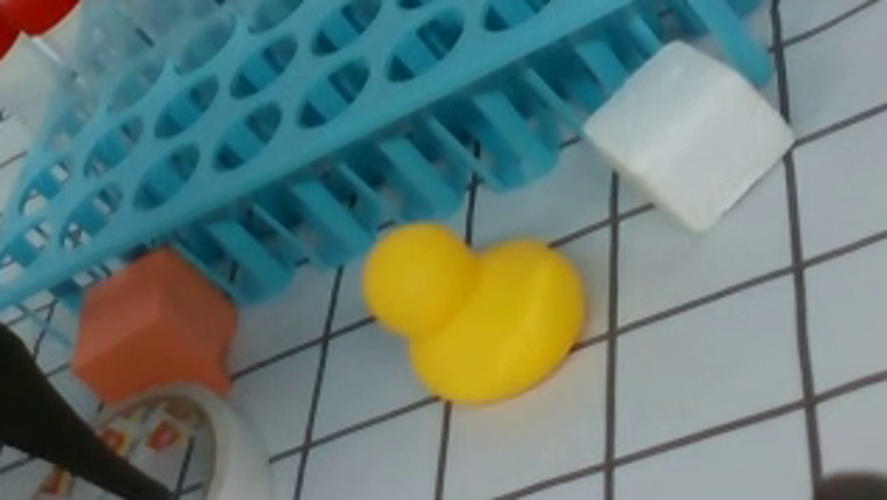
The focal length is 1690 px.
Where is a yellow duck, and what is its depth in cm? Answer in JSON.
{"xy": [487, 318], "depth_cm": 39.4}
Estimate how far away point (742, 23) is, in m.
0.413
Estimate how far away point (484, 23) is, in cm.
43.0
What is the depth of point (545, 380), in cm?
39.8
